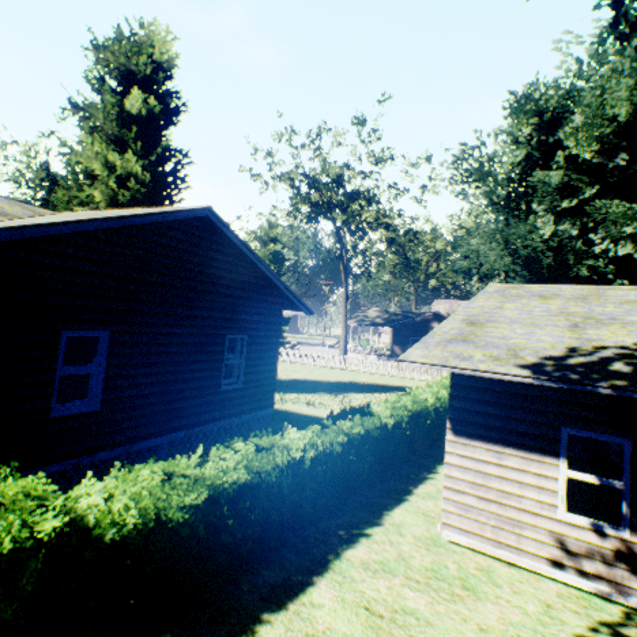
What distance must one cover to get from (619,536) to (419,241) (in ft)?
207

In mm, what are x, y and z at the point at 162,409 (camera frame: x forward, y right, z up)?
(10611, -3753, -2143)

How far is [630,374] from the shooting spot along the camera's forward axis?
272 inches

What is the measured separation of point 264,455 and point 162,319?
4337mm

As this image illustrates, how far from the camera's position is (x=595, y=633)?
6767mm

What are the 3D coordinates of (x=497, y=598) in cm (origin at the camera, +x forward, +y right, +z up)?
(740, 288, -448)

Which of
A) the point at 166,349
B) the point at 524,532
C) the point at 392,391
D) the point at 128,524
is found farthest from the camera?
the point at 392,391

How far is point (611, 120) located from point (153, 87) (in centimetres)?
2205

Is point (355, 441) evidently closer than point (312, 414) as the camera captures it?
Yes

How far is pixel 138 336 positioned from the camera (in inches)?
383

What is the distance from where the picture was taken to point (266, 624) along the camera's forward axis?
20.6ft

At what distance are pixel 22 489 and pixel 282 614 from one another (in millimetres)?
3916

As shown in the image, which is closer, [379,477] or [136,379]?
[136,379]

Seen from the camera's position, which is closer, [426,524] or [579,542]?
[579,542]

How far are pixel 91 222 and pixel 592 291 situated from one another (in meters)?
12.2

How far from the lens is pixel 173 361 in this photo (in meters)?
10.8

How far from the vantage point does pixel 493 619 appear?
684 centimetres

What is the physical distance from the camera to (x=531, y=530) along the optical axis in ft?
27.4

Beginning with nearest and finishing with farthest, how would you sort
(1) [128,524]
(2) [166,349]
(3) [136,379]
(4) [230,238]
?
1. (1) [128,524]
2. (3) [136,379]
3. (2) [166,349]
4. (4) [230,238]

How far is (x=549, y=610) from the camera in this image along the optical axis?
23.7 ft

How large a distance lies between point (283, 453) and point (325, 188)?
104 feet

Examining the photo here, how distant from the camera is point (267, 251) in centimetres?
5148

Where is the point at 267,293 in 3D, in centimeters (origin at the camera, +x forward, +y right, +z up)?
(1440, -171, 87)
